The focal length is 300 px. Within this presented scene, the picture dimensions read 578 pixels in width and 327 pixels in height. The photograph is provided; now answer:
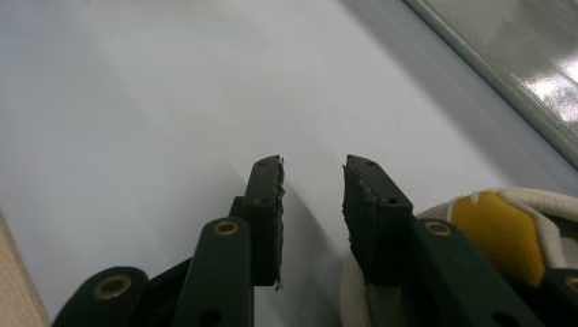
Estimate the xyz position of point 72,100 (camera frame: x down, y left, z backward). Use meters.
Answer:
(-0.026, 0.087, -0.119)

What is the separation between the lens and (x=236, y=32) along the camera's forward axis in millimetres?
162

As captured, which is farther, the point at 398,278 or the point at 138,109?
the point at 138,109

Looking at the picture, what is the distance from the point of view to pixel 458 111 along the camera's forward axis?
185mm

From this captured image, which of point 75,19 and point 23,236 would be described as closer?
point 23,236

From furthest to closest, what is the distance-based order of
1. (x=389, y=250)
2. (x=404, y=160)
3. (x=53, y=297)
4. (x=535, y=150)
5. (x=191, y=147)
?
(x=535, y=150) → (x=404, y=160) → (x=191, y=147) → (x=53, y=297) → (x=389, y=250)

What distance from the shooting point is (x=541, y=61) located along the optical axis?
0.243 m

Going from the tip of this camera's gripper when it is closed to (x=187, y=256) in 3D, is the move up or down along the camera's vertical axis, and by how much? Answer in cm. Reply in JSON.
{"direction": "down", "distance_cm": 2.7}

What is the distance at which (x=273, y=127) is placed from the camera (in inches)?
5.50

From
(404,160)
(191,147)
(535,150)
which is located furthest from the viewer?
(535,150)

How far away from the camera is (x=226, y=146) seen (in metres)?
0.128

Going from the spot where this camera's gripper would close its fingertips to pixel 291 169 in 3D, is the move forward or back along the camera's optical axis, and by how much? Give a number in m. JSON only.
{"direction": "forward", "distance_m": 0.020}

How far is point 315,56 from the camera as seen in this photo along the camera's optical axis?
0.561 ft

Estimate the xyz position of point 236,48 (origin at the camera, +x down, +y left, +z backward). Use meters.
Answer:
(-0.061, 0.028, -0.157)

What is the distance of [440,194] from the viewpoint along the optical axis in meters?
0.149

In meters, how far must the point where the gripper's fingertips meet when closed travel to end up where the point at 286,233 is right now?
0.024

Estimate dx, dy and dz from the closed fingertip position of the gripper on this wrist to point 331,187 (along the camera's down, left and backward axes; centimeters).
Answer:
(0.4, -1.1, -2.1)

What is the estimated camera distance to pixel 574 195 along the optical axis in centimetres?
17.7

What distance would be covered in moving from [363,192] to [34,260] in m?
0.102

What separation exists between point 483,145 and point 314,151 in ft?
0.363

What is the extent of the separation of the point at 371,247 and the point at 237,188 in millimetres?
66

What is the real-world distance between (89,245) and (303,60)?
13.3 centimetres

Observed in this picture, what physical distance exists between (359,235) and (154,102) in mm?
102

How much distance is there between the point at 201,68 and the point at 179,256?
0.291ft

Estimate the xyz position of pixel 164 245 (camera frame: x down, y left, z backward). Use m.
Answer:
(0.029, 0.044, -0.104)

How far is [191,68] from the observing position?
14.2cm

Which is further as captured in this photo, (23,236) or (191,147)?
(191,147)
